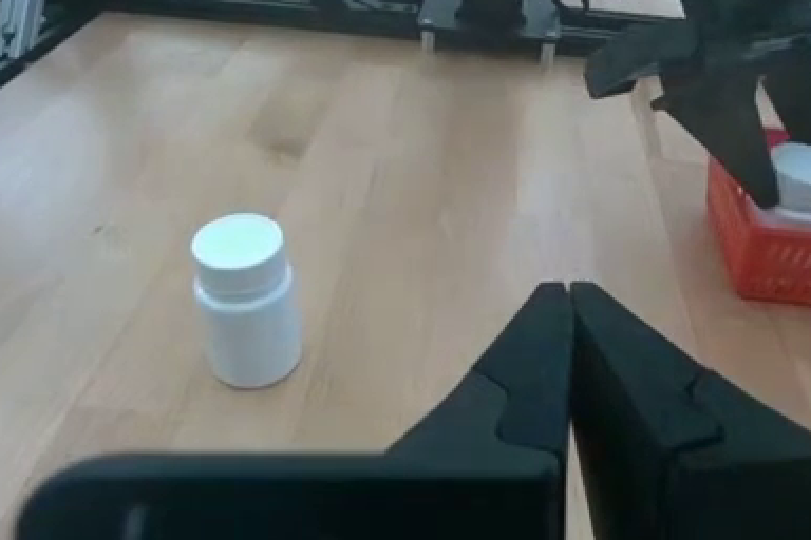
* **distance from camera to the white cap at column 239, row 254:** 0.27 metres
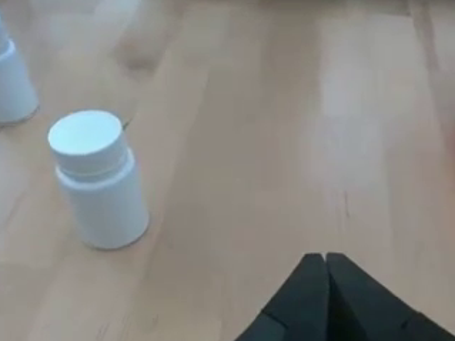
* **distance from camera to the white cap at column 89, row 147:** 0.22 metres
